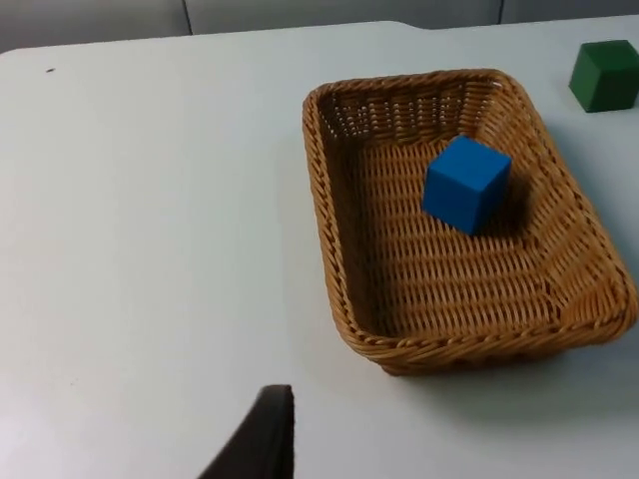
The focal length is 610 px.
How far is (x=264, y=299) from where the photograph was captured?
0.493 m

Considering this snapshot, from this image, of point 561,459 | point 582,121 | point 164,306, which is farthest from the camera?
point 582,121

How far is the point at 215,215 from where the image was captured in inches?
21.98

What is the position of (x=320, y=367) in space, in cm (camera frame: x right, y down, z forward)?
(-0.2, 8.6, 45.1)

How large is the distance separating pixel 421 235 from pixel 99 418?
28.7 cm

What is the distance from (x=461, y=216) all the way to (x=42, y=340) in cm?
34.5

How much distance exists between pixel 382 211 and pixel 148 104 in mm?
304

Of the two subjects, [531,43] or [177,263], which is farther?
[531,43]

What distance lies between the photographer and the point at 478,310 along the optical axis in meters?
0.468

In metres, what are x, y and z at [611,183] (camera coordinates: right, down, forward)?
(0.265, -0.062, 0.569)

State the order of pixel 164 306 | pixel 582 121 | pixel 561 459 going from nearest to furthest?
pixel 561 459 < pixel 164 306 < pixel 582 121

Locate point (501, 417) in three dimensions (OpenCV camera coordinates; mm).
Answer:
(122, 114, 422)

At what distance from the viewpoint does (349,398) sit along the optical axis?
0.435 metres

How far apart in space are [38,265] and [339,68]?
389 mm

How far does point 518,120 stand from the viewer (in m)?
0.543

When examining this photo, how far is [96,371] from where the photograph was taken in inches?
17.93

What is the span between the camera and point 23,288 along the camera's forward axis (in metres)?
0.509

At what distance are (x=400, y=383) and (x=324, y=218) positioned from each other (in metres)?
0.133

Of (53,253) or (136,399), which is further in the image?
(53,253)

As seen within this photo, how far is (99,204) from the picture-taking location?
22.52 inches

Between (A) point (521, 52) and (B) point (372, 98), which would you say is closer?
(B) point (372, 98)

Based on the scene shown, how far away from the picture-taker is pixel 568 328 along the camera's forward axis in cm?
38.2

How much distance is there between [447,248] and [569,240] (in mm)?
94
